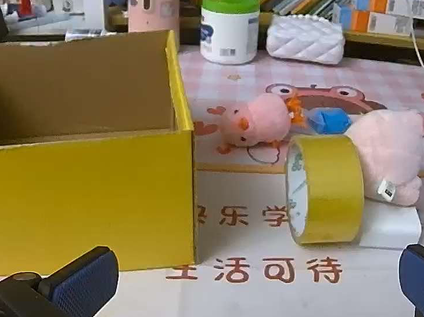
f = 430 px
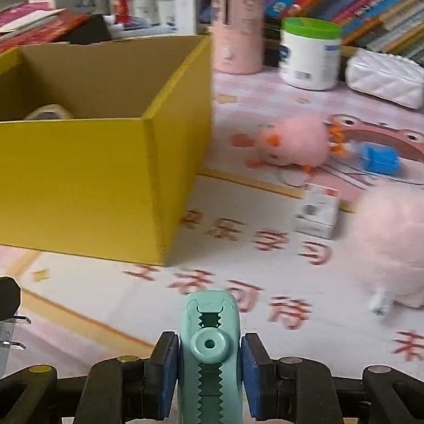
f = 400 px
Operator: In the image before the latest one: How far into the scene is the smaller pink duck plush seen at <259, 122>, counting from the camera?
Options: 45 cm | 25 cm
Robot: 45 cm
